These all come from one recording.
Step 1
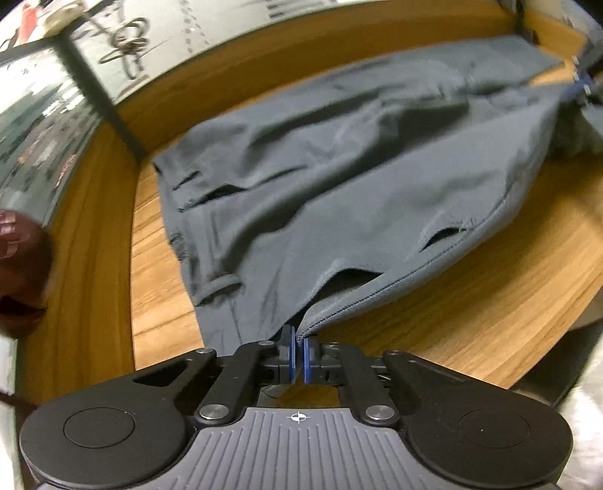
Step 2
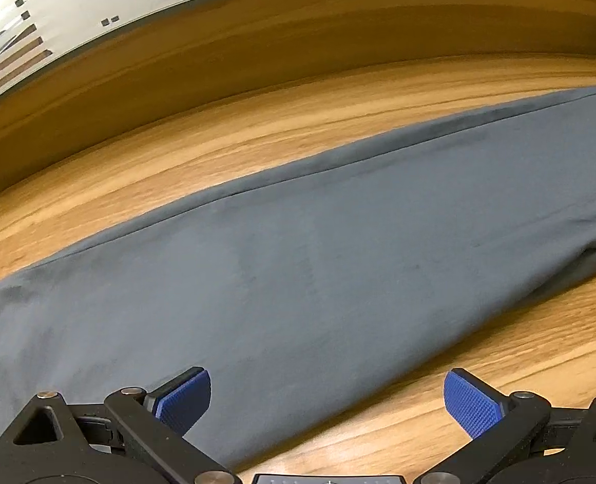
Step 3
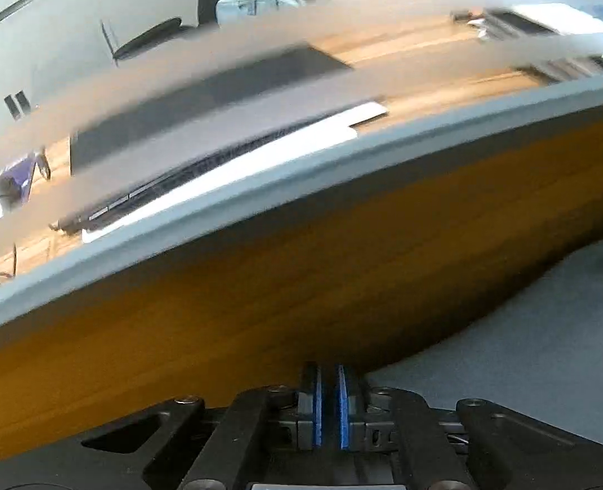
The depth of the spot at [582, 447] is 6.1 cm.
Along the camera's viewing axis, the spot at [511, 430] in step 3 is 7.7 cm out.
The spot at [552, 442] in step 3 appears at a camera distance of 6.8 cm.
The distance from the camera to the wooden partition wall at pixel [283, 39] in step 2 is 38.8 cm.
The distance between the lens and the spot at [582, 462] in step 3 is 5.6 cm.
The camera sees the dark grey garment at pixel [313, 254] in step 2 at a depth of 28.5 cm.
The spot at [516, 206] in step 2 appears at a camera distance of 28.0 cm.
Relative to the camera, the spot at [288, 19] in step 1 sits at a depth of 37.9 cm.
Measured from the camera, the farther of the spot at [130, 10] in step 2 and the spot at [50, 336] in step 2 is the spot at [130, 10] in step 2.
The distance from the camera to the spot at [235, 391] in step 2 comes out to 23.4 cm.
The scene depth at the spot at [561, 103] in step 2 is 35.5 cm.
